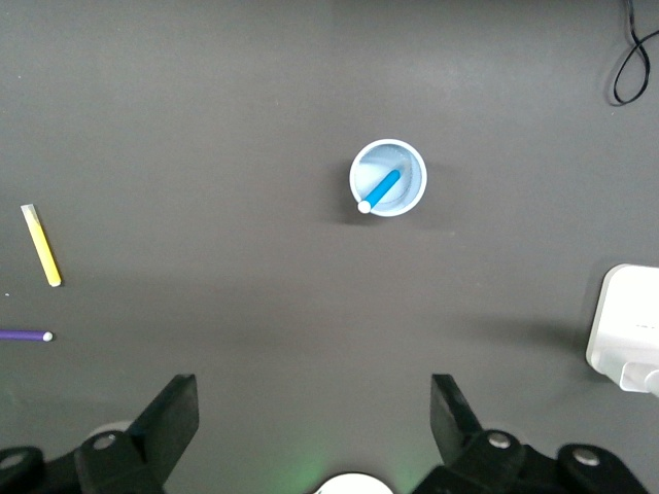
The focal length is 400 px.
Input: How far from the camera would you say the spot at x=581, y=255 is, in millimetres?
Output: approx. 570 mm
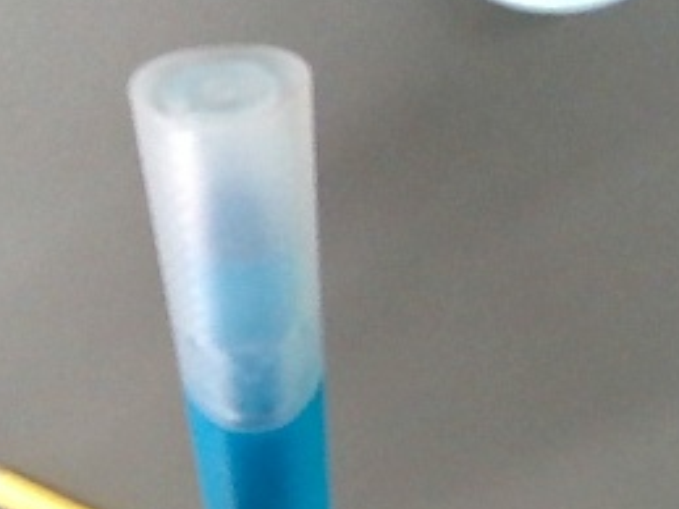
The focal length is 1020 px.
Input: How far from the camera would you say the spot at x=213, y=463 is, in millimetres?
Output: approx. 120 mm
